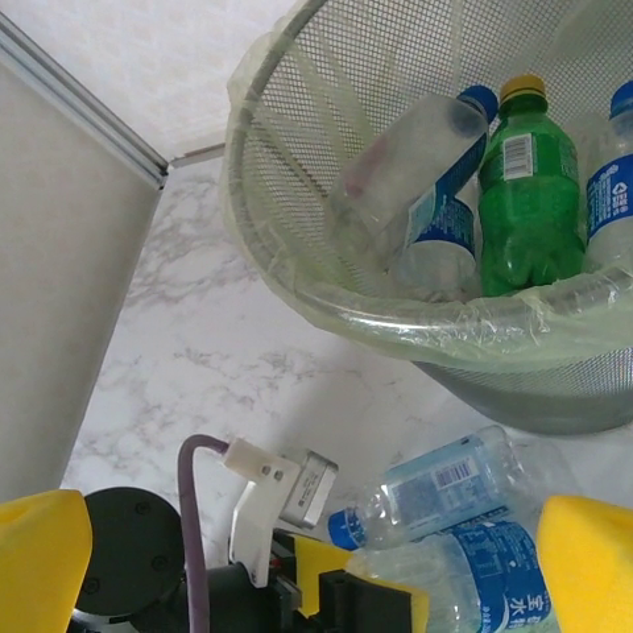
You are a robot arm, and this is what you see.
- Is it the pale blue label at (443, 482) or the bin at (285, 264) that is farther from the gripper's fingertips?
= pale blue label
- Seen from the wrist camera, is moving the dark blue label at (489, 580) toward the bin at (285, 264) a move to the right or to the left?
= left
- Which horizontal direction in the frame leads the bin at (285, 264) to the green bottle?
= right
- From the dark blue label at (489, 580), is the pale blue label at (443, 482) down or up in the frame?
= up
- Quick check: if the gripper pushes 0.43 m straight ahead, do the fingertips stop short of the green bottle?
= no
- Should the gripper move up or down in the image if it needs to get closer to the green bottle?
= up
